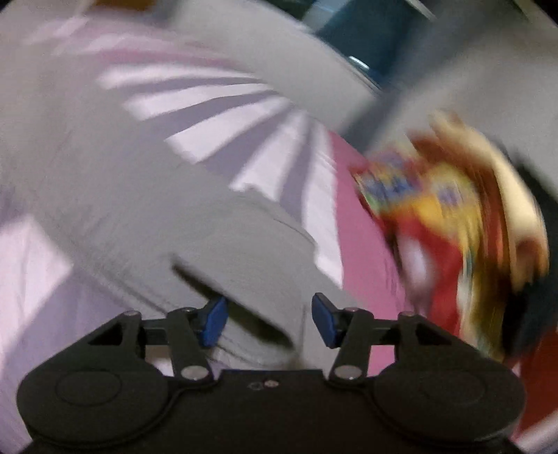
- the surface at 95,138 camera range: 167 mm
- measured distance the surface at 156,266 to the surface at 153,42: 765 mm
- camera range to the surface at 146,70: 339 mm
- farther from lens, the surface at 153,42 or the surface at 475,191: The surface at 153,42
- the surface at 156,266 distance from lens: 134 mm
